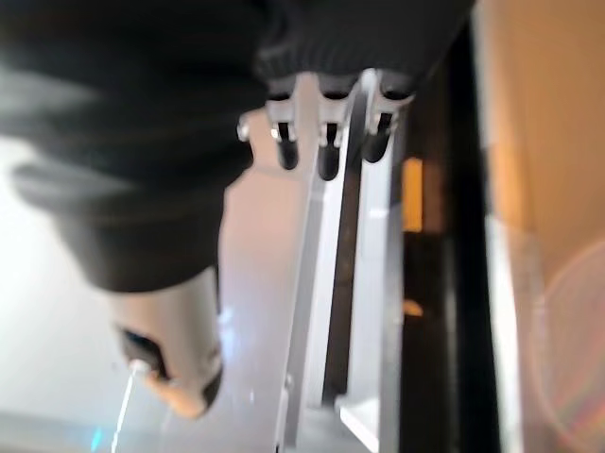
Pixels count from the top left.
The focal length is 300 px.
pixel (217, 385) distance to camera: 4.8 in.
closer to viewer pixel (65, 389) vs pixel (216, 374): Pixel (216, 374).
Distance (pixel (86, 168), pixel (217, 385)): 3.8 in.
farther from viewpoint pixel (83, 272) vs pixel (590, 419): Pixel (590, 419).
pixel (127, 252) camera distance: 3.2 in.
depth of pixel (86, 168): 2.4 in.
